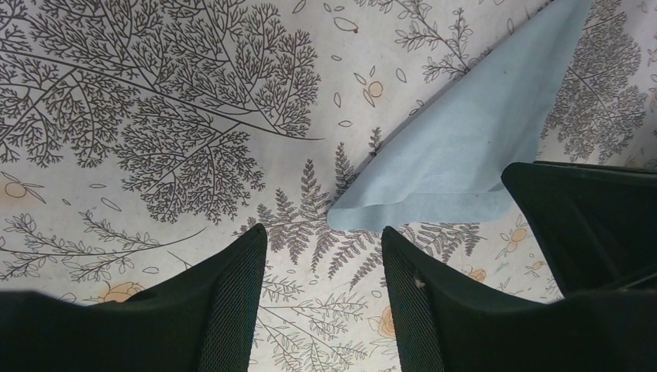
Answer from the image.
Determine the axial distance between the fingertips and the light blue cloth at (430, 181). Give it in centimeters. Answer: 4.4 centimeters.
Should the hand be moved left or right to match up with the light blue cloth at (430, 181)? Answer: Right.
